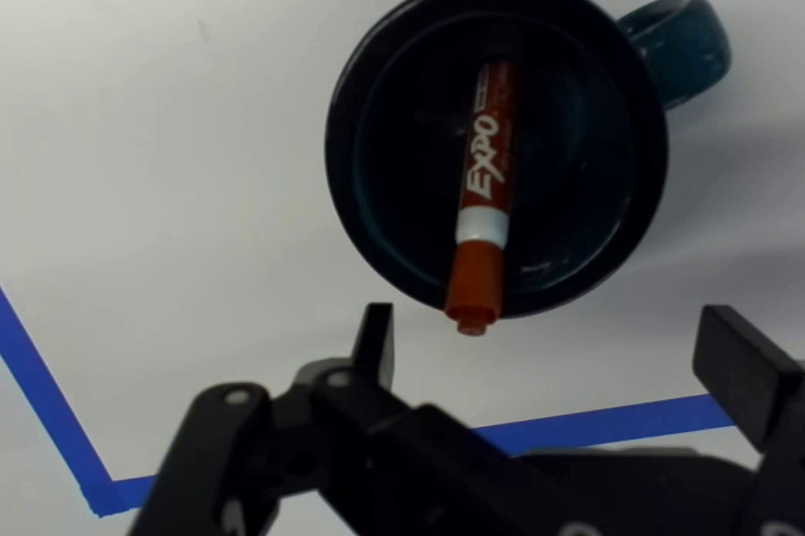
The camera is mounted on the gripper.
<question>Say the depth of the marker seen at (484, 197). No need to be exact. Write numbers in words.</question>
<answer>seven inches</answer>
